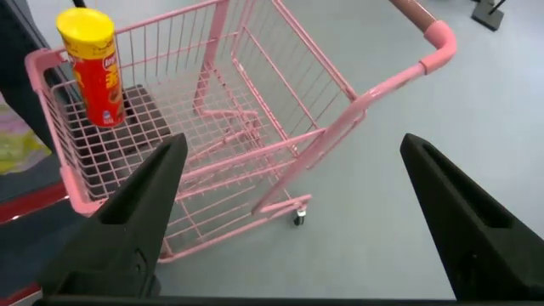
Need depth of the can at (x=92, y=69) from the camera. [millimetres] 424mm.
Need depth of pixel (x=506, y=14) from the camera. [millimetres] 2443mm.
Need depth of pixel (x=366, y=232) from the camera. [millimetres] 1206mm.
